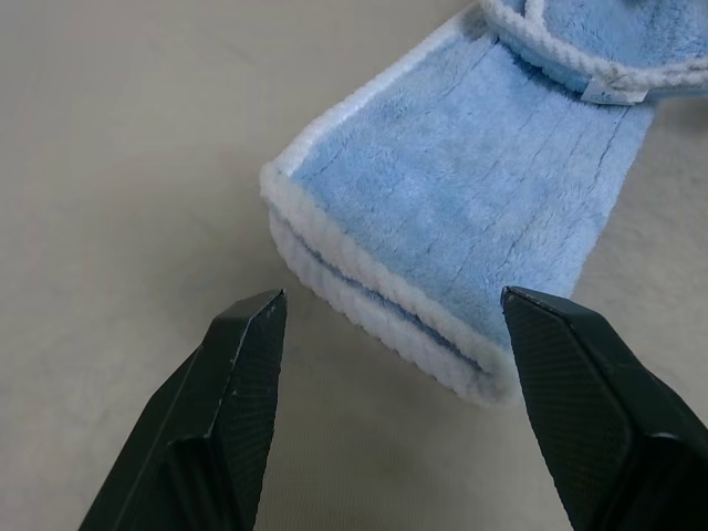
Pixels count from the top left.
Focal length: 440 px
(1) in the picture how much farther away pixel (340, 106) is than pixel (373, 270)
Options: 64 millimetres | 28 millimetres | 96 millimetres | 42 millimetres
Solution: 28 millimetres
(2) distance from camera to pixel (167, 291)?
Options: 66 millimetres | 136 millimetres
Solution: 136 millimetres
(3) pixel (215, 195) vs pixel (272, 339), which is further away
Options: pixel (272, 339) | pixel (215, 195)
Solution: pixel (215, 195)
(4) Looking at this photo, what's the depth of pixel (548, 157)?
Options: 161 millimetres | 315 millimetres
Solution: 161 millimetres
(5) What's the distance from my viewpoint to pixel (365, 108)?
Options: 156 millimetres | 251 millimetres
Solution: 156 millimetres
